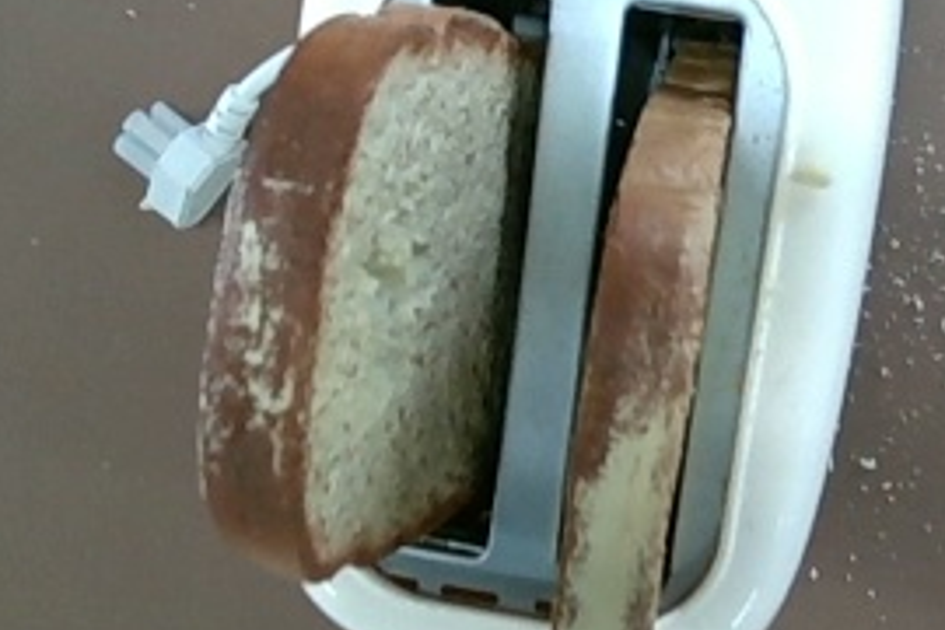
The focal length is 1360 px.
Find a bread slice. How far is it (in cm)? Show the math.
Position in the image: (362, 281)
Opposite edges: (328, 575), (399, 9)
Span in the image = sqrt((399 - 328)^2 + (575 - 9)^2) = 570 px
Actual span ≈ 10.1 cm
Distance from the camera = focal length * actual span / span in the image = 1360 * 10.1 / 570 = 24.1 cm
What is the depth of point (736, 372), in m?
0.294
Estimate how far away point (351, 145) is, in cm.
22.1
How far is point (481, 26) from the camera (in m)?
0.272
